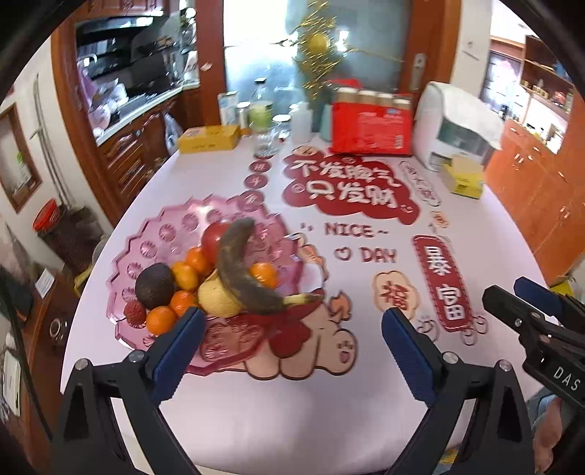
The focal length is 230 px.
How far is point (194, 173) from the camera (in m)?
0.53
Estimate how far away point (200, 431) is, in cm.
18.9
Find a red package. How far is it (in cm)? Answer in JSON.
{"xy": [362, 127], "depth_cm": 54.2}
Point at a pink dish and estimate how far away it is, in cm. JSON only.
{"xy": [165, 238], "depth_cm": 32.8}
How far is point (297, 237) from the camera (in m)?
0.39
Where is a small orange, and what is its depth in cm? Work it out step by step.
Position in the image: (265, 273)
Opposite edges: (254, 263), (277, 283)
Size in pixels = √((277 - 254)² + (283 - 263)²) = 30 px
True size ≈ 3.6 cm
Distance = focal length × true size / size in pixels = 230 × 3.6 / 30 = 27.6 cm
